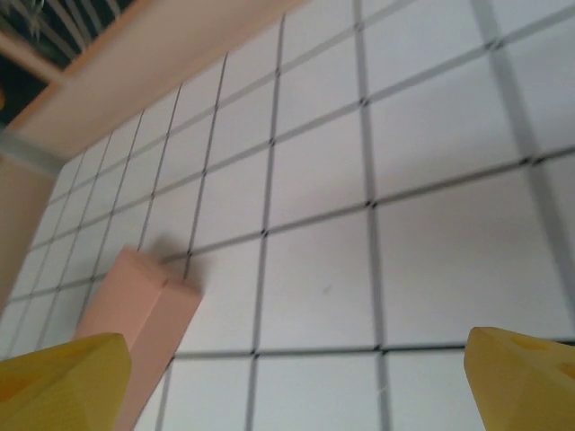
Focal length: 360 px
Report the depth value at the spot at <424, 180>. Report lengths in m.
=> 0.240 m
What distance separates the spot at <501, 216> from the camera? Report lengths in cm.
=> 20.2 cm
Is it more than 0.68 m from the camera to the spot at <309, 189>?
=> no
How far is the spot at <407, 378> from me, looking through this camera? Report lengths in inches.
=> 7.8 in
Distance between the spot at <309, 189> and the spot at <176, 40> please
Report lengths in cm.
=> 37.6 cm
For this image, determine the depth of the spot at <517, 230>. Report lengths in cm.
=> 19.4 cm
